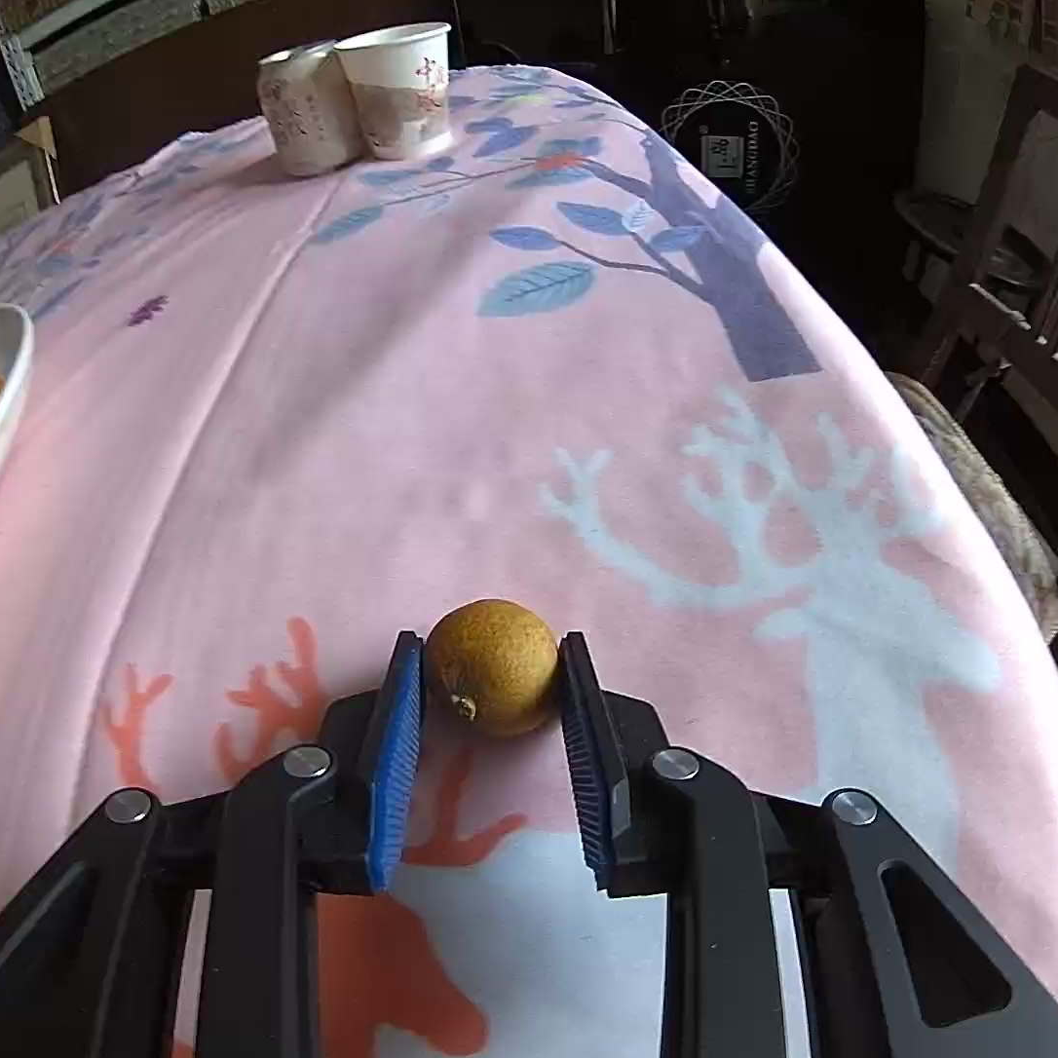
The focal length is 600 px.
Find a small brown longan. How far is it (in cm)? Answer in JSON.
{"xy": [493, 679], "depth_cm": 10.8}
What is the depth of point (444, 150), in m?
0.321
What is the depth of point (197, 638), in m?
0.141
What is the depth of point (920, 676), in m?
0.104
